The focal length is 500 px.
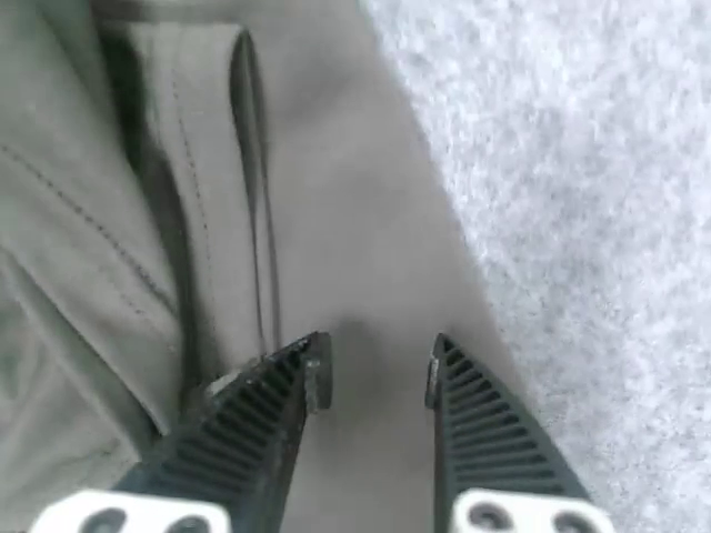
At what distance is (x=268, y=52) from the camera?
123 millimetres

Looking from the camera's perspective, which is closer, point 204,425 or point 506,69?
point 204,425

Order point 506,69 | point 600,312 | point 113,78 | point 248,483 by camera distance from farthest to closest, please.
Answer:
point 600,312 → point 506,69 → point 113,78 → point 248,483

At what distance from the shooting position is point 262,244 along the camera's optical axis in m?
0.127

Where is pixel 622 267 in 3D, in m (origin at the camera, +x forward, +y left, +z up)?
(0.155, -0.079, 0.000)

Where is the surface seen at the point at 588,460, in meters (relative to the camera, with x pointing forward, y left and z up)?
(0.168, -0.074, -0.064)

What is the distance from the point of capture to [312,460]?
139 mm

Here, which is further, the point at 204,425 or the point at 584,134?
the point at 584,134

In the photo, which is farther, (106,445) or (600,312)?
(600,312)

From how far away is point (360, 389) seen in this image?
0.138 meters

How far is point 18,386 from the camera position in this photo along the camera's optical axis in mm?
123

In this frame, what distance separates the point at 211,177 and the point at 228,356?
0.047 meters

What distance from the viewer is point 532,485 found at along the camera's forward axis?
0.266 feet

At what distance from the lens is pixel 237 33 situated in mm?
119

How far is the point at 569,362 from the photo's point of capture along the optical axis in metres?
0.158

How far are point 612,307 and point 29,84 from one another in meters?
0.164

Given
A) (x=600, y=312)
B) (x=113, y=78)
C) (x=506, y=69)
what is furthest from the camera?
(x=600, y=312)

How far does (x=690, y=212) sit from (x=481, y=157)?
0.072 m

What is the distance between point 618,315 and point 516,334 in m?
0.035

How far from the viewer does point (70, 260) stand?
0.377ft

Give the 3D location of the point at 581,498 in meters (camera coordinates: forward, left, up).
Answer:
(0.079, -0.034, -0.036)

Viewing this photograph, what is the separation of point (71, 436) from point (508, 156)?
0.137 m

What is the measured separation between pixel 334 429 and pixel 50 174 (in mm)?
93
